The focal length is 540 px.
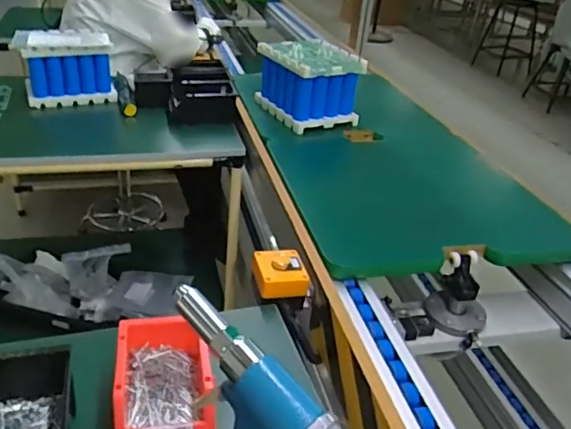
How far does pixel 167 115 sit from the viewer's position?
1.498 meters

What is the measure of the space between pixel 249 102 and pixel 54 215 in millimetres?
1521

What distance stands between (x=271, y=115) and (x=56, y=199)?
156.3 centimetres

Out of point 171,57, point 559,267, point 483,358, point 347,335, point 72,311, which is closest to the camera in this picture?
point 347,335

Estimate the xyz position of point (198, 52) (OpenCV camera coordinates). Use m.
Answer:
(-0.335, -0.624, 2.053)

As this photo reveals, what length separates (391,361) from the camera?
761mm

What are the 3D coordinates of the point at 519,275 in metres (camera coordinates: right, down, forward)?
(0.477, 0.125, 1.132)

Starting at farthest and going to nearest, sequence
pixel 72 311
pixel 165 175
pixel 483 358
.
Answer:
pixel 165 175
pixel 72 311
pixel 483 358

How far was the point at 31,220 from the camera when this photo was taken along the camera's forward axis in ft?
8.485

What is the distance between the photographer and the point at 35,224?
2.593 meters

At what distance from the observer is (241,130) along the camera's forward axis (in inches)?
58.02

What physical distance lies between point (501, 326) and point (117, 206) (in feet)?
5.818

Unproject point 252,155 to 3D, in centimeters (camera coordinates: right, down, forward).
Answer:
(-8.6, -15.3, 138.4)

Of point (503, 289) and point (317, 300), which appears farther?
point (503, 289)

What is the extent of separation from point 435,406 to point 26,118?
51.09 inches

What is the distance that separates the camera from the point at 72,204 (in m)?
2.581

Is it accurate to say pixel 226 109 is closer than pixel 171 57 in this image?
Yes

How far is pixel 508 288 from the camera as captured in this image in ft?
3.830

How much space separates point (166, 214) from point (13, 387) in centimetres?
204.3

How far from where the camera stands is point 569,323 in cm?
105.0

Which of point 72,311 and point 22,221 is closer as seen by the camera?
point 72,311

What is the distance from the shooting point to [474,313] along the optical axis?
3.303 ft

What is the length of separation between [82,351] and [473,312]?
70.3 centimetres
